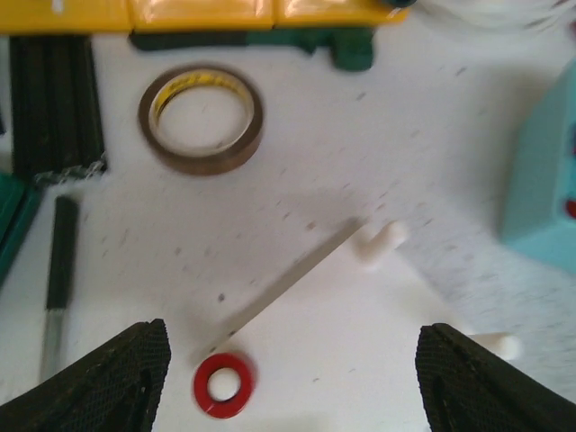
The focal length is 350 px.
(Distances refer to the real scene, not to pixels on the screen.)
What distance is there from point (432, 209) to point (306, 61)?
0.176m

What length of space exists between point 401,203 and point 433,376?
0.694 ft

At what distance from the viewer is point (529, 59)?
346 millimetres

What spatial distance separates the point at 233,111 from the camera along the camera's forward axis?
0.988 feet

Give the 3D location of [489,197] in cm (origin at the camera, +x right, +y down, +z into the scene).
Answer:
(16.2, -1.9, 28.9)

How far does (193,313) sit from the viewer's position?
0.241 meters

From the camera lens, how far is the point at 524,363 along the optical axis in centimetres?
24.4

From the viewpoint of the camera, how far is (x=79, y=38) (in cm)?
29.6

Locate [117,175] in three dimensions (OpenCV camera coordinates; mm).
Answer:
(-138, -35, 273)

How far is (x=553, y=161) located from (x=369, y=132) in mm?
134

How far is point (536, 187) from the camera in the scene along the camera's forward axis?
0.788 feet

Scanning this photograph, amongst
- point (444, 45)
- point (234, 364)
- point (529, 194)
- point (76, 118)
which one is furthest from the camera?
point (444, 45)

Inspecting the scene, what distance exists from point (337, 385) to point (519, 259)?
173 mm

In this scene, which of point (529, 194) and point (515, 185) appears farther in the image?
point (515, 185)

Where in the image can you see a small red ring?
(223,396)

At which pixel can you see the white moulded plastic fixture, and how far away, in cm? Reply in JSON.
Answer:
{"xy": [360, 342], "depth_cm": 23.4}

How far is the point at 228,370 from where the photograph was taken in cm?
16.8

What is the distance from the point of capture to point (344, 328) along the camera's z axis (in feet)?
0.771

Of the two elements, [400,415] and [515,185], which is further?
[515,185]
